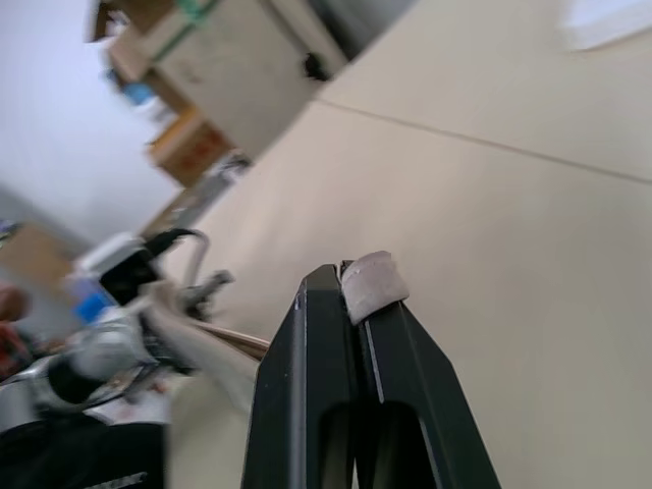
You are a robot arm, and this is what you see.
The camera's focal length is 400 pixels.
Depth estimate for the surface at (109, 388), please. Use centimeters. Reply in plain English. 39.8 centimeters.
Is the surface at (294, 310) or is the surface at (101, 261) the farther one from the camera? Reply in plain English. Farther: the surface at (101, 261)
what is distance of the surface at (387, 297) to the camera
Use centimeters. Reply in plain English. Looks like 7.1 centimeters.
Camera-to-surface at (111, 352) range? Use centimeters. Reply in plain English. I'd estimate 36.8 centimeters.
